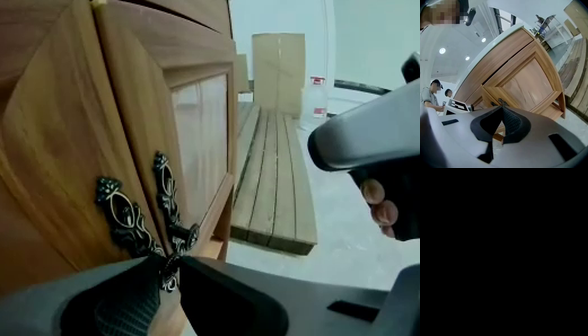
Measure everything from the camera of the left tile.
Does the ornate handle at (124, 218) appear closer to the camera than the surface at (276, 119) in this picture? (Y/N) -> Y
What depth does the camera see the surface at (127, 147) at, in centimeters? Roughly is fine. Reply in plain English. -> Seen from the camera, the surface at (127, 147) lies at a depth of 7 centimeters.
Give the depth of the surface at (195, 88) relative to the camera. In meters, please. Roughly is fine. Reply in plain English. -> From the lens, the surface at (195, 88) is about 0.15 meters away.
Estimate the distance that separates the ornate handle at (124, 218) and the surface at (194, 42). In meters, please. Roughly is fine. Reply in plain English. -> The surface at (194, 42) lies at a distance from the ornate handle at (124, 218) of about 0.14 meters.
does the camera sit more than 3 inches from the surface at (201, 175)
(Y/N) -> Y
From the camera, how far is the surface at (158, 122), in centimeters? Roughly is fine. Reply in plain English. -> Measured from the camera, the surface at (158, 122) is 9 centimeters away.
